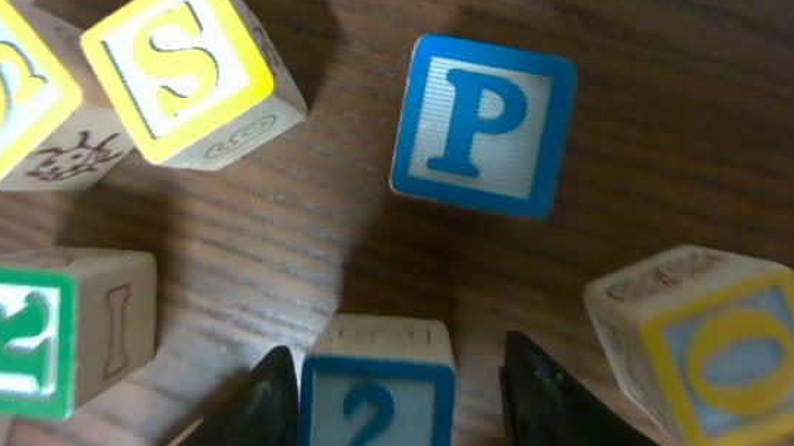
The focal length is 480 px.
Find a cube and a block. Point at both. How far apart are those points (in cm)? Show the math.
Cube: pixel (379, 367), depth ≈ 8.9 cm
Block: pixel (704, 316), depth ≈ 8.6 cm
Offset in the image plane ≈ 6.0 cm
Depth offset = 8.9 - 8.6 = 0.3 cm
Total distance = √(offset in the image plane² + depth offset²) = √(6.0² + 0.3²) = 6.0 cm
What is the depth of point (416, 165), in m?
0.088
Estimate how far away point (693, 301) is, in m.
0.086
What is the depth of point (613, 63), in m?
0.115
